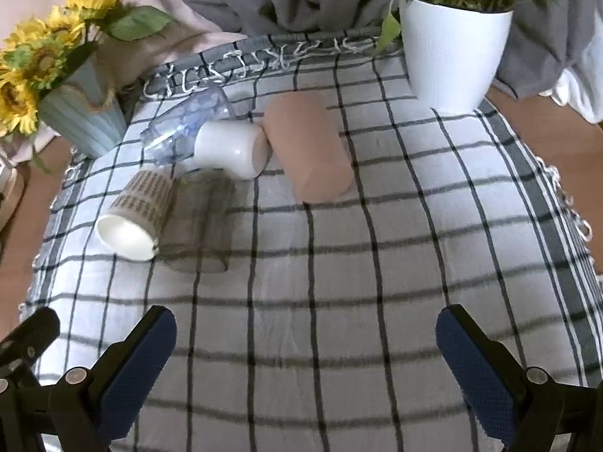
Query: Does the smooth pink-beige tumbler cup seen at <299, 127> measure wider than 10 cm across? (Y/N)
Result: N
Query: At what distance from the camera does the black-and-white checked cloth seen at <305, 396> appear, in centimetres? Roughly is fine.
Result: 23 cm
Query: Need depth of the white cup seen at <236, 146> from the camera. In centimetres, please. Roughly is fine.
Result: 33 cm
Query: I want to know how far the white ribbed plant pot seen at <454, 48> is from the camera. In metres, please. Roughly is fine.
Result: 0.29 m
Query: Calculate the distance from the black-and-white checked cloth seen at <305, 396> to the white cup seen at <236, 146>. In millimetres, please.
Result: 253 mm
